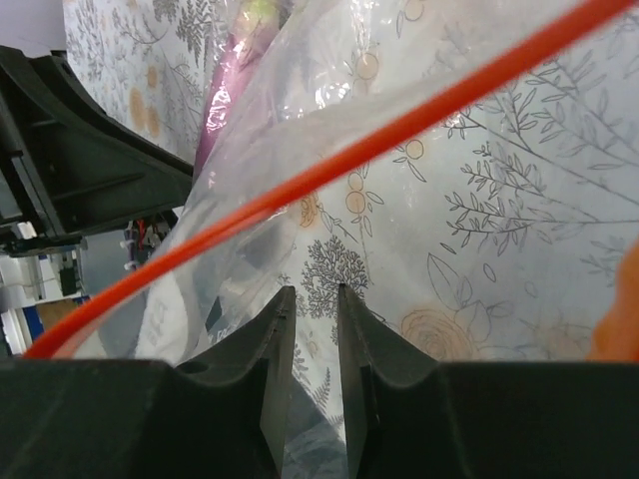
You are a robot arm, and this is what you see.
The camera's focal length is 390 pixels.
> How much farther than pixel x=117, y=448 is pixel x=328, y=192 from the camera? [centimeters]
17.4
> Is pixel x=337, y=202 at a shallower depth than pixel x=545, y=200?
No.
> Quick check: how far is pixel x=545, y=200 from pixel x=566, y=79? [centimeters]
3.7
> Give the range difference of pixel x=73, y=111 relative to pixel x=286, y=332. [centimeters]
11.2
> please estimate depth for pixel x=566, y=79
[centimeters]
11.6
